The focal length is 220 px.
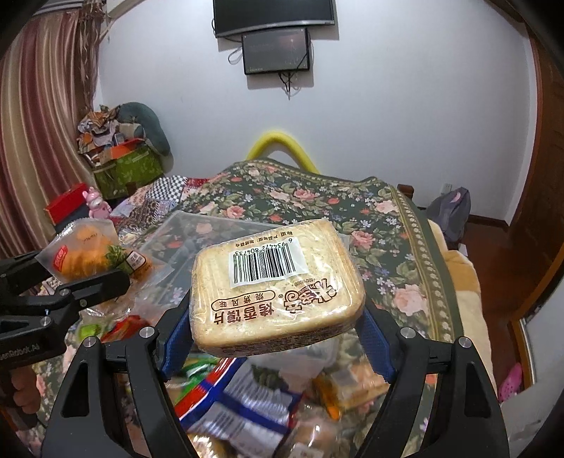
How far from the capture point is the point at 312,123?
1.216 meters

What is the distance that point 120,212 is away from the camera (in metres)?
0.876

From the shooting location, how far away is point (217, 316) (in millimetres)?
82

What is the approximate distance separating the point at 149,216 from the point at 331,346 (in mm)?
970

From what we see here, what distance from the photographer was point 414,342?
0.062m

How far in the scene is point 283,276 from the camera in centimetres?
9.1

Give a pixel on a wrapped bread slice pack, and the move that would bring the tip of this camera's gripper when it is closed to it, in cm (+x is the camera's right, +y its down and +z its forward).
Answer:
(278, 285), offset (0.0, -1.5, -4.1)

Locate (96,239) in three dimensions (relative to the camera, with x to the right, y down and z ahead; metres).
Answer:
(-0.121, 0.004, 0.111)

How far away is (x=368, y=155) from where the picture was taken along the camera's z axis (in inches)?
49.22

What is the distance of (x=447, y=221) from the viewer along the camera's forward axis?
0.980 m

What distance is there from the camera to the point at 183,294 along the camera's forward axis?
0.277m

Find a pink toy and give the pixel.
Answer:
(95,208)

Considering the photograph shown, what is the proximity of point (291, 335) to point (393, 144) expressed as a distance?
1447 millimetres

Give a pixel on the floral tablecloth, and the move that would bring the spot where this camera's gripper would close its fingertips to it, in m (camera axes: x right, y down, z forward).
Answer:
(387, 226), offset (0.229, -0.052, 0.278)

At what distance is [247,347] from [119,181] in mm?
1646

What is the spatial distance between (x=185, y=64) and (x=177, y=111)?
0.371 metres

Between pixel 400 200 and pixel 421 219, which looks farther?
pixel 400 200

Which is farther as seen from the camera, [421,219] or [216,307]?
[421,219]

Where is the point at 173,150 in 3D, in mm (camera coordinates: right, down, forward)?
(-808, -658, 1513)
